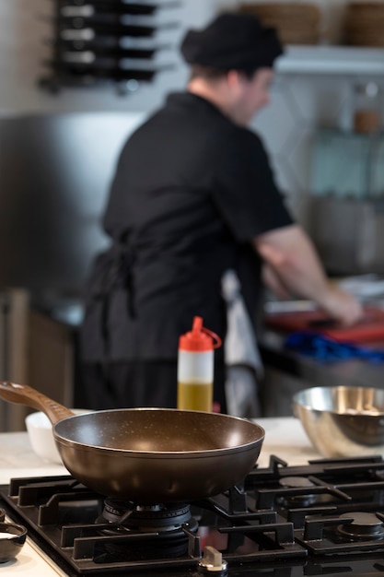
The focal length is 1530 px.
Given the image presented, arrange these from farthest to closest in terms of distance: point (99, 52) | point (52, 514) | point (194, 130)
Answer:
point (99, 52) > point (194, 130) > point (52, 514)

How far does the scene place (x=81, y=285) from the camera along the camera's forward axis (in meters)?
4.91

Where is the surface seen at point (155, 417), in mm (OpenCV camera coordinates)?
(-43, 149, 1775)

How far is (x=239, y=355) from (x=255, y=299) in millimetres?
225

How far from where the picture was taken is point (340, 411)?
7.14 ft

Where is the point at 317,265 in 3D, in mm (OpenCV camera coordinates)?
(327, -59, 3994)

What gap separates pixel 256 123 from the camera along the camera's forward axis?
5.35m

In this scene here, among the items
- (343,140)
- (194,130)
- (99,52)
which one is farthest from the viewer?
(343,140)

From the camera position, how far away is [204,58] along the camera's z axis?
3.87 metres

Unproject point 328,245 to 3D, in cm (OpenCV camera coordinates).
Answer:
(48, -15, 537)

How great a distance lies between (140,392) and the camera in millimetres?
3783

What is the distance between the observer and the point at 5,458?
2045 millimetres

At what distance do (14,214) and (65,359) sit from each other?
0.67 m

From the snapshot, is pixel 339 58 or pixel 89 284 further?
pixel 339 58

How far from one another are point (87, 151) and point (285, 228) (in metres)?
1.20

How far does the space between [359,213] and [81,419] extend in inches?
138

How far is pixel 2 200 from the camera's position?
473 centimetres

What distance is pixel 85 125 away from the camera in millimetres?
4775

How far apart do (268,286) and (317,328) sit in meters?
0.18

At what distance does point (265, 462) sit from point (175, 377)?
5.56 ft

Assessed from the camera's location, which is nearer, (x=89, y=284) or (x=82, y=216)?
(x=89, y=284)

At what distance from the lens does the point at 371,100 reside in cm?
533

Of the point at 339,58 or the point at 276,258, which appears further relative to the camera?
the point at 339,58
